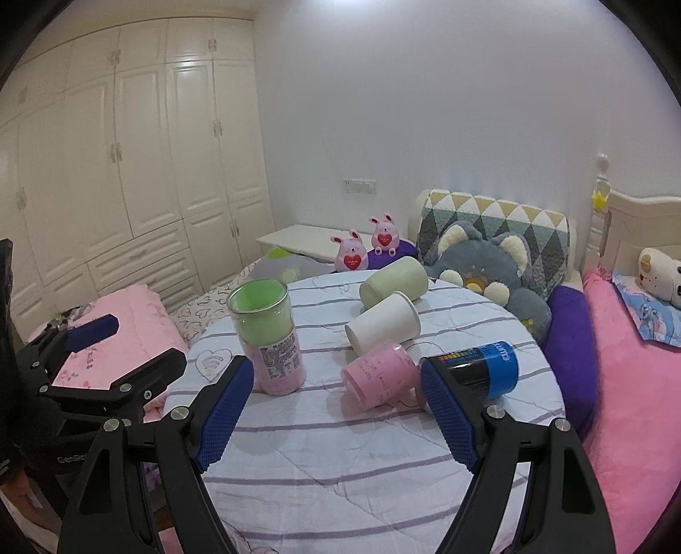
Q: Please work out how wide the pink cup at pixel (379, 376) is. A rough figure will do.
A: The width across the pink cup at pixel (379, 376) works out to 0.07 meters.
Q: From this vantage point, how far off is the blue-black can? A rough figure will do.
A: The distance from the camera to the blue-black can is 0.24 meters.
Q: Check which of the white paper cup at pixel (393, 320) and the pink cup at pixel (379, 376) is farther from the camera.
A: From the camera's viewpoint, the farther of the white paper cup at pixel (393, 320) and the pink cup at pixel (379, 376) is the white paper cup.
